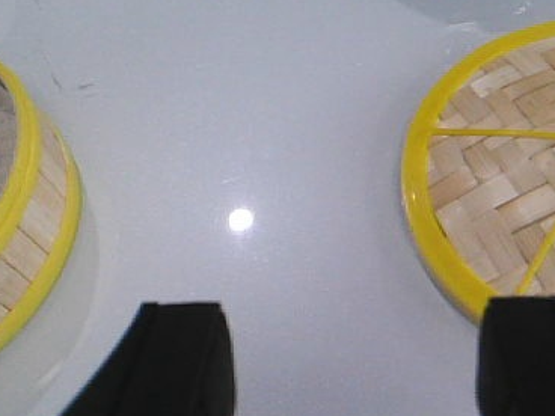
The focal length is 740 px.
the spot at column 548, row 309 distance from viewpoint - 10.5 centimeters
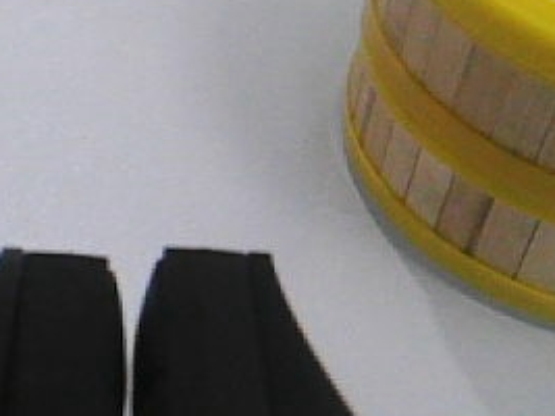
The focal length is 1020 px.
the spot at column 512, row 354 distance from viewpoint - 43.1 centimeters
